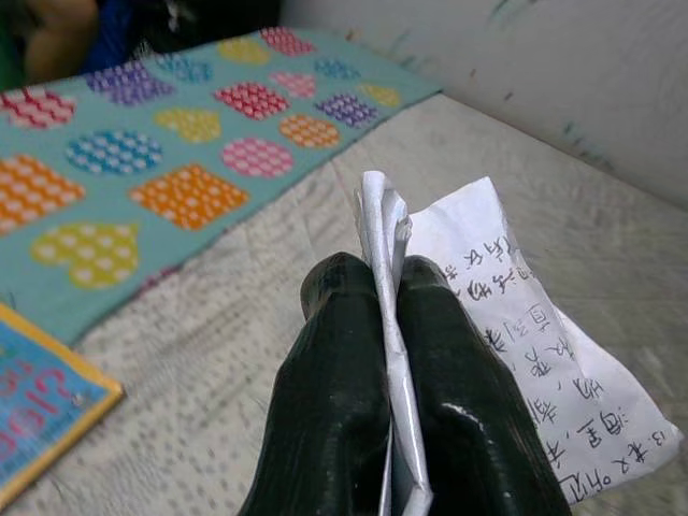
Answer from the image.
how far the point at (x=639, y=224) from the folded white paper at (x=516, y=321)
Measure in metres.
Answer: Just about 1.086 m.
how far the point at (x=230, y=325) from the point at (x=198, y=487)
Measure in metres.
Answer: Just about 0.181 m.
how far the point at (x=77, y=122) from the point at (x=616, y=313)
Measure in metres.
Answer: Just about 0.962 m.
